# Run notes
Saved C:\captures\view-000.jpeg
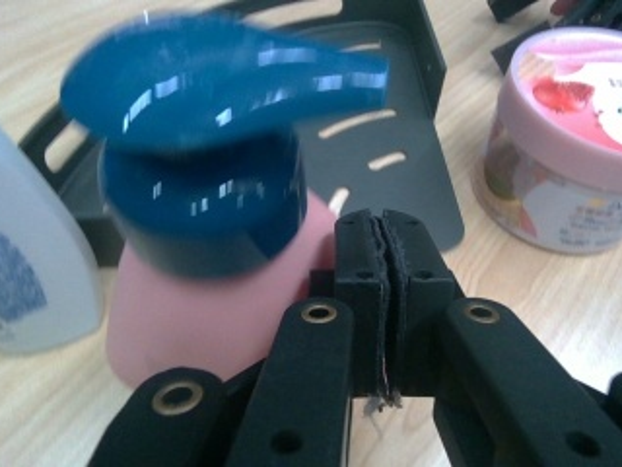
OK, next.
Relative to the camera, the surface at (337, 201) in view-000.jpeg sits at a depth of 0.236 meters.
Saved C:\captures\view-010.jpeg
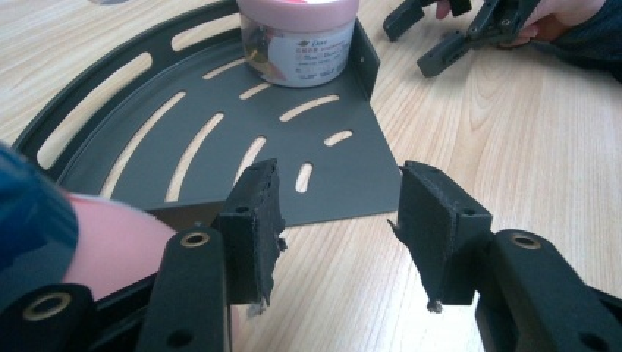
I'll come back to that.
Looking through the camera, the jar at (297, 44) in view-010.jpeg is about 0.231 meters away.
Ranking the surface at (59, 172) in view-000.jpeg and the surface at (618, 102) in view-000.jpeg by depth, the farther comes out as the surface at (59, 172) in view-000.jpeg.
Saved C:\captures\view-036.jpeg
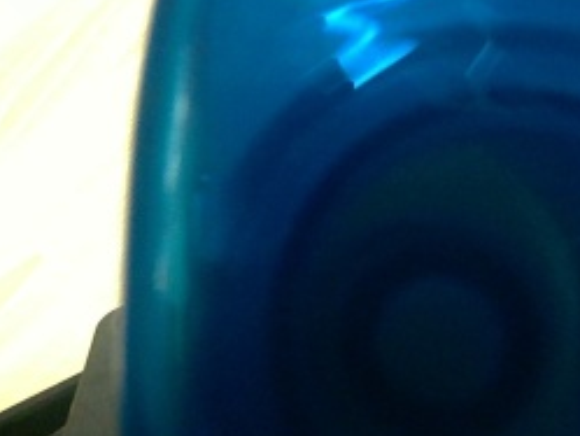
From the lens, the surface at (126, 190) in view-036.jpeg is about 0.250 meters away.
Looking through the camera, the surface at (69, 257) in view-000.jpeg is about 0.162 meters away.
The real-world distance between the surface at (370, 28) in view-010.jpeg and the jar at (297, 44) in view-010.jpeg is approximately 0.142 meters.
